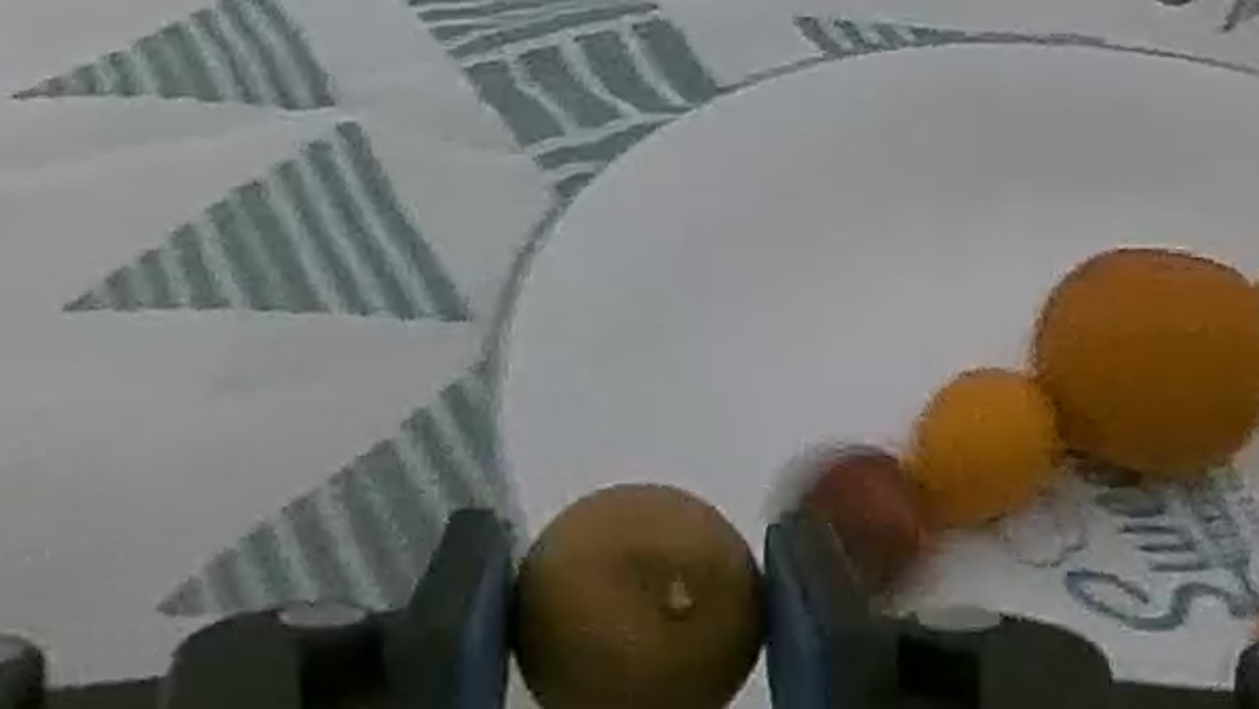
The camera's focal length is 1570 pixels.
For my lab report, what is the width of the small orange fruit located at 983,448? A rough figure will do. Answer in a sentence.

The physical width of the small orange fruit located at 983,448 comes out to 25 mm.

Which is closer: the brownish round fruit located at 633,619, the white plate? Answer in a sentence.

Comparing how far the brownish round fruit located at 633,619 and the white plate are from the camera, the nearer is the brownish round fruit.

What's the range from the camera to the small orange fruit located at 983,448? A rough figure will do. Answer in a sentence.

Measured from the camera, the small orange fruit located at 983,448 is 247 mm away.

